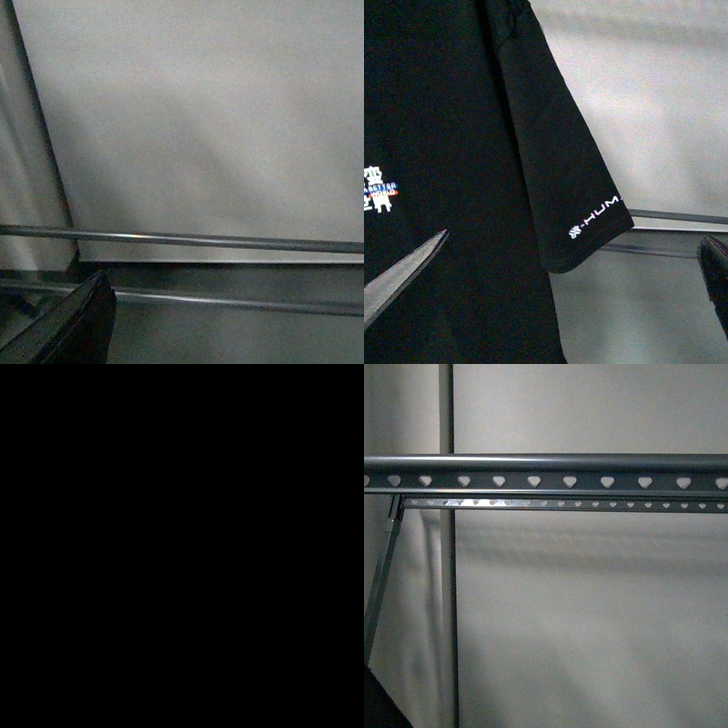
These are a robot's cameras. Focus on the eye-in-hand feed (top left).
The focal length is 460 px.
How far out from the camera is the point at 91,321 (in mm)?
97

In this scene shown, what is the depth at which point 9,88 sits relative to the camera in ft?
4.407

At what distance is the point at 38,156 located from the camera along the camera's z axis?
149.2 centimetres

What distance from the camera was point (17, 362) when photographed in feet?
0.252

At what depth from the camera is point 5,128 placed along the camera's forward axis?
1403 mm

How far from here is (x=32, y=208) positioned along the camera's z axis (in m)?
1.535

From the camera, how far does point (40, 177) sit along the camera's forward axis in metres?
1.510

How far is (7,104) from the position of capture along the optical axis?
136.0cm
